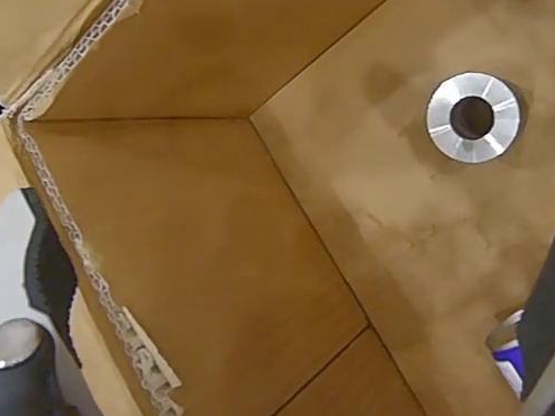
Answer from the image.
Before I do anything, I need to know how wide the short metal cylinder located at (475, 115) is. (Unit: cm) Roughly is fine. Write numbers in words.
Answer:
Four centimetres
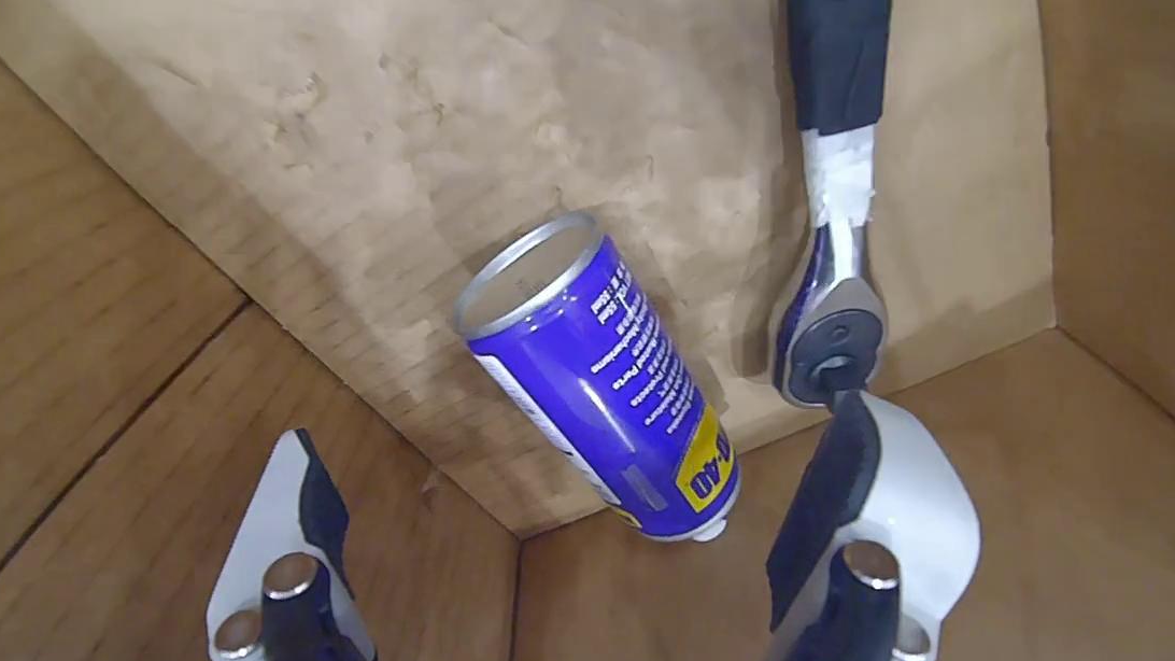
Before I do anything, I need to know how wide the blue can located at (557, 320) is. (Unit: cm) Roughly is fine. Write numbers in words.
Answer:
Four centimetres
